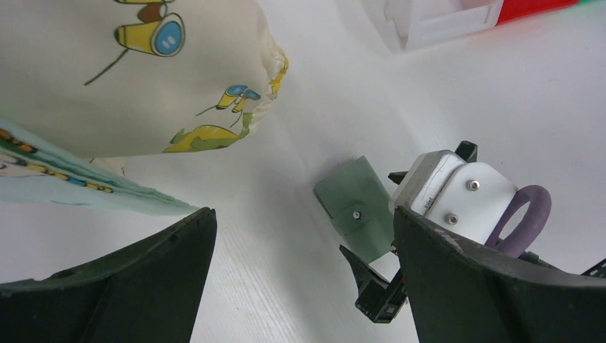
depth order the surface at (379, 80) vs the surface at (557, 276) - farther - The surface at (379, 80).
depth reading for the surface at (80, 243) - 336 millimetres.
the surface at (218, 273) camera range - 348 millimetres.
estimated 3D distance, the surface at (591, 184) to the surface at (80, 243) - 633 millimetres.
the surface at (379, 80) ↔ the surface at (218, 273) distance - 303 millimetres.
